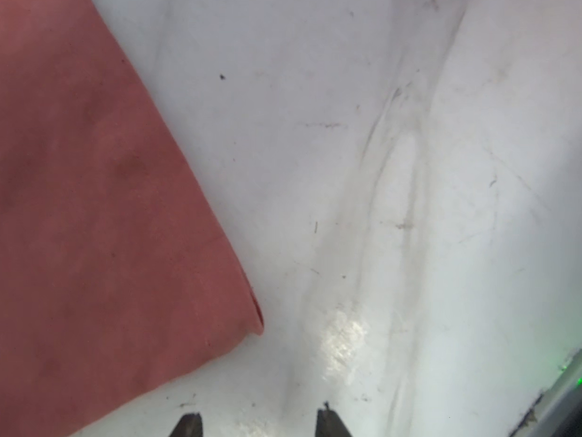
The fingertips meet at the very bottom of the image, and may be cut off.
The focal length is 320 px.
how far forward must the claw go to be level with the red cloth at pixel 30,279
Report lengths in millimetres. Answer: 41 mm.
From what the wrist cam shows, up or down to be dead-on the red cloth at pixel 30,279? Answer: Up.
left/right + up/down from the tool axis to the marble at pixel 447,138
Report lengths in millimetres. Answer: 73 mm to the right, 69 mm up.
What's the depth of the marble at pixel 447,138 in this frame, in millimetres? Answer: 125 mm.
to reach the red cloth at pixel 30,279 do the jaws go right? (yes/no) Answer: No.
